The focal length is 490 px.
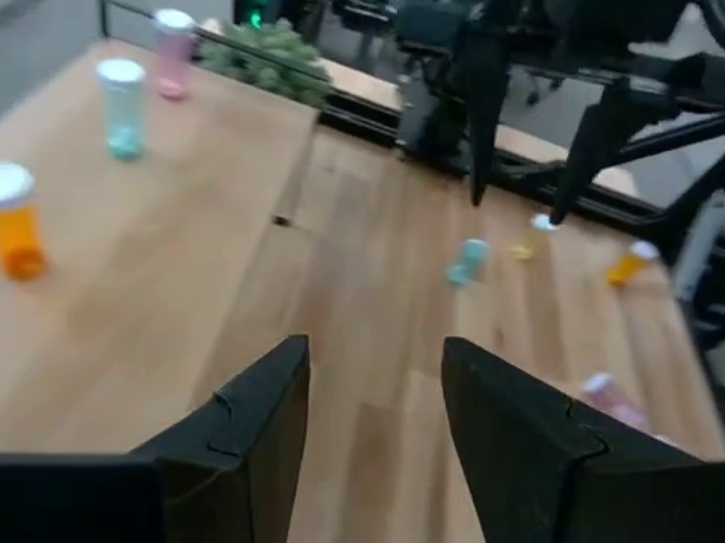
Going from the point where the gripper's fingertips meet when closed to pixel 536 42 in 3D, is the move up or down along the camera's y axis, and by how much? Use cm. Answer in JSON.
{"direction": "up", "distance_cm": 14.5}

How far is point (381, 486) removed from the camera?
39.6 cm

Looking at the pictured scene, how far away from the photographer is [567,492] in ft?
0.204

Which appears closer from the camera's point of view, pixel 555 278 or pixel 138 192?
pixel 138 192

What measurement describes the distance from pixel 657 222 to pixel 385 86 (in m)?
0.459

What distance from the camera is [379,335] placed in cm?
48.8

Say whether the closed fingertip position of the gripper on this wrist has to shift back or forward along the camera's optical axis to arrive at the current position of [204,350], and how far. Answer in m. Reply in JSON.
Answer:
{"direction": "forward", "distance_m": 0.154}

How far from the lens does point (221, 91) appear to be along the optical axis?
0.417 m

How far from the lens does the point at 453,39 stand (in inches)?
11.07

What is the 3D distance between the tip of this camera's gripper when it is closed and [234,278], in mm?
208

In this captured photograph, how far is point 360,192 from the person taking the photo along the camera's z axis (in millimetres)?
621

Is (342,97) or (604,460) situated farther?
(342,97)

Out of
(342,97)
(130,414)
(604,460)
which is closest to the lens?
(604,460)

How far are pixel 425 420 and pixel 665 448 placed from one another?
399mm

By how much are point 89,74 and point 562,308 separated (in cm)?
54.6

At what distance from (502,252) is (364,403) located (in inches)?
11.59

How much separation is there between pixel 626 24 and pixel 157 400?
1.011 feet

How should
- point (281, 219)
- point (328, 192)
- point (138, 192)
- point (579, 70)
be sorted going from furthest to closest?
point (328, 192) → point (281, 219) → point (138, 192) → point (579, 70)

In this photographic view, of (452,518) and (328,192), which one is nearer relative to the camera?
(452,518)

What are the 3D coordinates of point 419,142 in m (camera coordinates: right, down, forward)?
(0.078, -0.181, 0.690)

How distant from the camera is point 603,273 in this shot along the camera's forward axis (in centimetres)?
66.4

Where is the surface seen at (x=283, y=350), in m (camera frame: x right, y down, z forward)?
(-0.016, 0.016, 0.096)

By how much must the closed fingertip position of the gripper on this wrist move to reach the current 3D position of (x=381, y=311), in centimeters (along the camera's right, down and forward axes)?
(1.4, 2.1, 39.9)

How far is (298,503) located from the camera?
14.50 inches

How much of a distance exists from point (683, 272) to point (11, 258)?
0.765 metres

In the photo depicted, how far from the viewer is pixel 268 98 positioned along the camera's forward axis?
429mm

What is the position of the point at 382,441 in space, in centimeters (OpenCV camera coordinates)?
(1.7, 14.6, 42.0)
